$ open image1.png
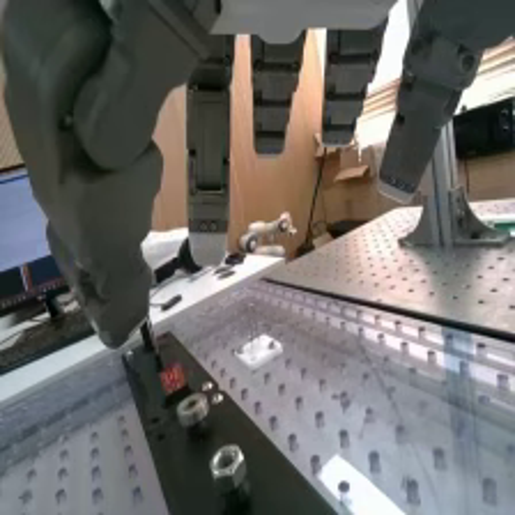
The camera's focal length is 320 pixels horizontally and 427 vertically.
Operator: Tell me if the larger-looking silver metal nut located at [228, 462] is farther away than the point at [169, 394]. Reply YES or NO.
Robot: NO.
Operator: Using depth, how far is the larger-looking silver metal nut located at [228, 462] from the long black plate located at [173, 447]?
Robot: approx 69 mm
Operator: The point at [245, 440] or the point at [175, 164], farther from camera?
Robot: The farther one is the point at [175, 164].
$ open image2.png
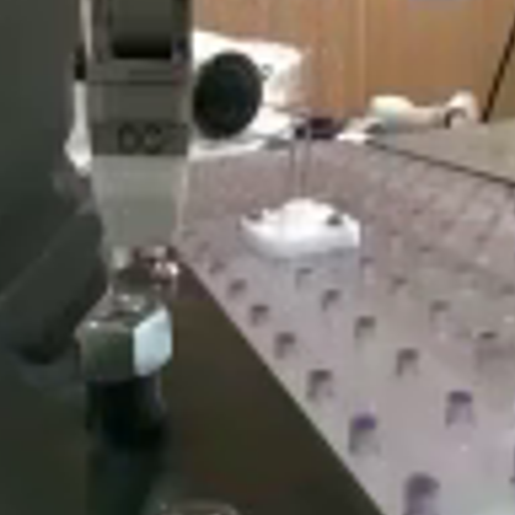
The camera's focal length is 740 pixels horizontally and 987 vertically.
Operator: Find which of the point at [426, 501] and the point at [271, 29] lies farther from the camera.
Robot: Probably the point at [271, 29].
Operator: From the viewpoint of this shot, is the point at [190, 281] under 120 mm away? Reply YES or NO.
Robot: NO.
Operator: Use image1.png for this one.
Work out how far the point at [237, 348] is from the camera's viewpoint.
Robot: Looks like 356 mm.
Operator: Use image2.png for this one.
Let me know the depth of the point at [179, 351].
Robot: Looks like 191 mm.
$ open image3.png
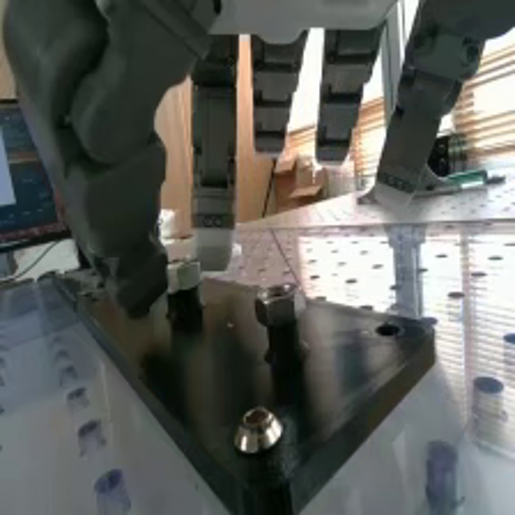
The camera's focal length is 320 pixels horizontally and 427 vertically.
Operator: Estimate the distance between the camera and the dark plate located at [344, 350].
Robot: Somewhere near 90 mm.
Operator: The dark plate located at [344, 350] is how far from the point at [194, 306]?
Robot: Looks like 75 mm.
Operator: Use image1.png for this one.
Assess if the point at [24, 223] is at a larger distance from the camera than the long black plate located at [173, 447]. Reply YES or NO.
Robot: YES.
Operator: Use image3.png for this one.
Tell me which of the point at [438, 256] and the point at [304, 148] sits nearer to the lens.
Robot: The point at [438, 256], it seems.
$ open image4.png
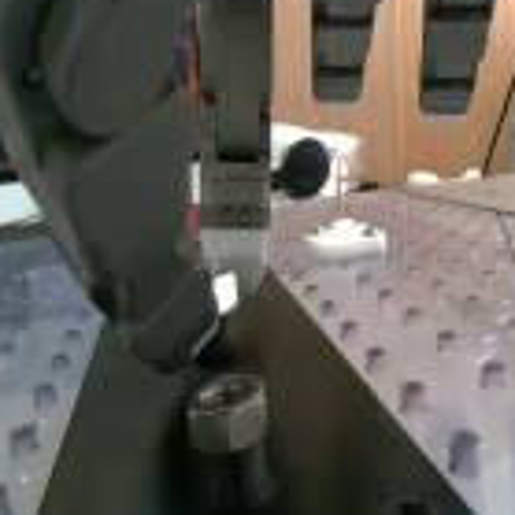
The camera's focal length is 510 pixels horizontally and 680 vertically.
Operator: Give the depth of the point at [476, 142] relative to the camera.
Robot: The depth is 2978 mm.
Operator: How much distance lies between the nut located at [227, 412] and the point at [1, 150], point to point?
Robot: roughly 1133 mm
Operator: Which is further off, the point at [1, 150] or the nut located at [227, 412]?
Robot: The point at [1, 150] is the more distant one.
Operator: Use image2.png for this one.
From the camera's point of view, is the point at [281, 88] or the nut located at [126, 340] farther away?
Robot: The farther one is the point at [281, 88].
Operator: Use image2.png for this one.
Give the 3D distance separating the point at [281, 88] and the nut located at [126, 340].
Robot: The distance is about 1141 mm.
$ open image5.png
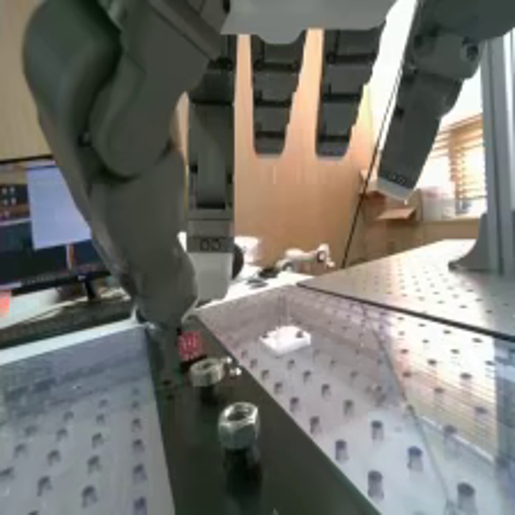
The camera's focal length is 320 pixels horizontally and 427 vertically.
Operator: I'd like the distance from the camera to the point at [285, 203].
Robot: It's about 3045 mm away.
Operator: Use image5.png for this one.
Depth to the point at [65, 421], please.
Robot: About 239 mm from the camera.
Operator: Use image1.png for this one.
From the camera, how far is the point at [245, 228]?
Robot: The camera is 3029 mm from the point at [245, 228].
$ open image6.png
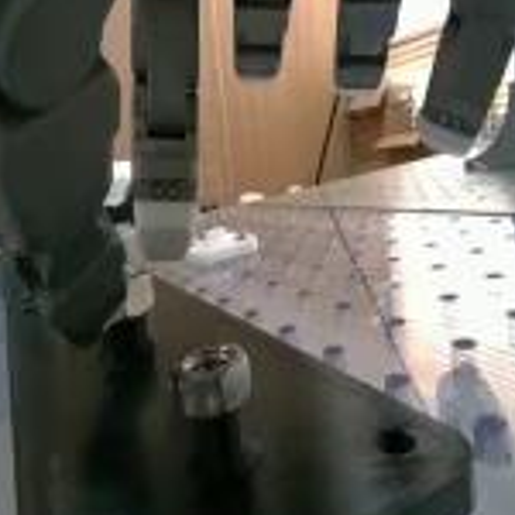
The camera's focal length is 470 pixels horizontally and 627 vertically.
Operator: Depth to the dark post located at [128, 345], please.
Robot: I'd estimate 139 mm.
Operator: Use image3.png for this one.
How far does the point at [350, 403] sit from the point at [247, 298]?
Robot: Somewhere around 83 mm.
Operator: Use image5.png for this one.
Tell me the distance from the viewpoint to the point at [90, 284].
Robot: 1055 mm or so.
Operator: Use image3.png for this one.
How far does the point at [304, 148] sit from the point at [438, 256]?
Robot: About 3506 mm apart.
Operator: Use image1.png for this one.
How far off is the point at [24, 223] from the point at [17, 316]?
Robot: I get 377 mm.
